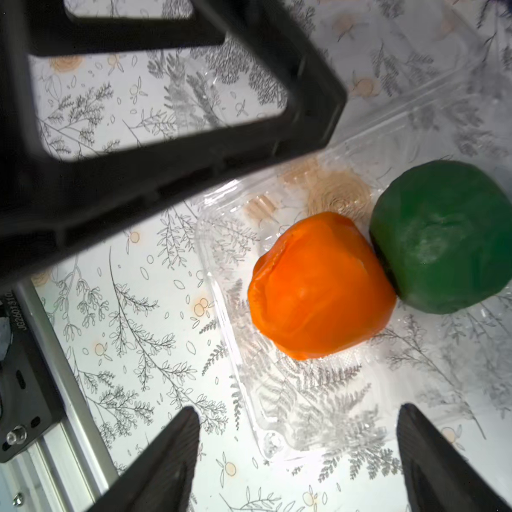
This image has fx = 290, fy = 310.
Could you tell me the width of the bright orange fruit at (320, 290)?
6.4 centimetres.

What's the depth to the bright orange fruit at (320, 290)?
12.5 centimetres.

